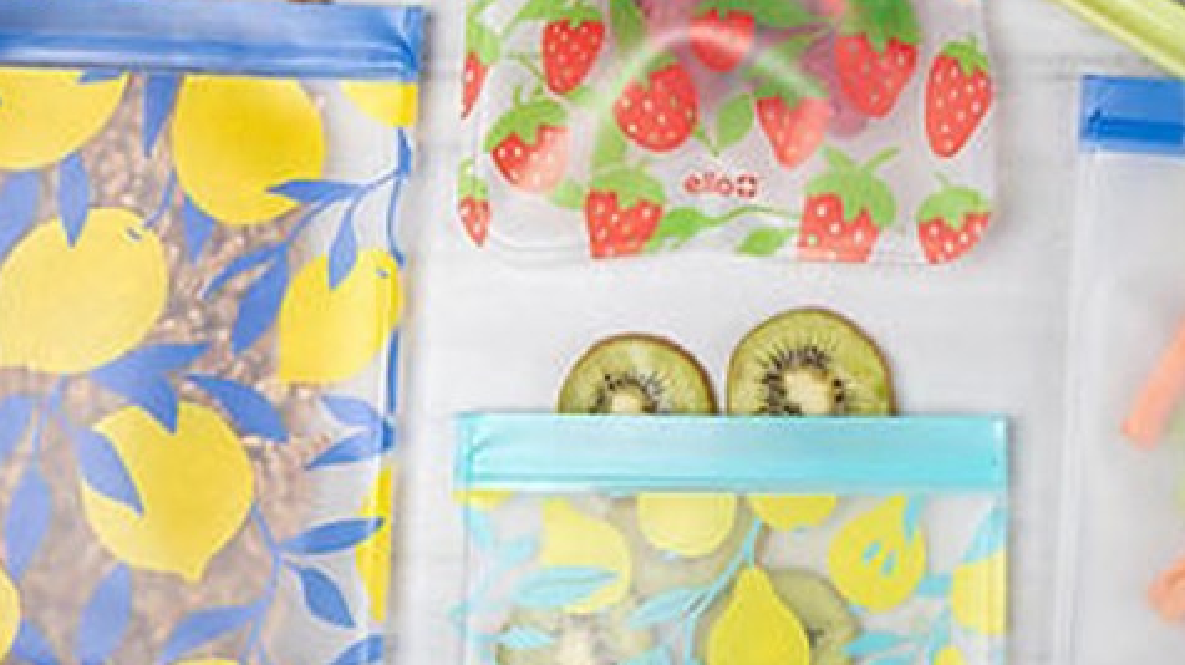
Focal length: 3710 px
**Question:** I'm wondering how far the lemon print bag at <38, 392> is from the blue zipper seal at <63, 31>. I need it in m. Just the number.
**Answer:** 0.129

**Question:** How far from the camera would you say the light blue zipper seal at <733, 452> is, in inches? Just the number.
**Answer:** 51.0

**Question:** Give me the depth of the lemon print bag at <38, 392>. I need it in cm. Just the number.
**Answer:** 130.6

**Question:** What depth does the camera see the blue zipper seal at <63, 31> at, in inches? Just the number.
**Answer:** 52.1

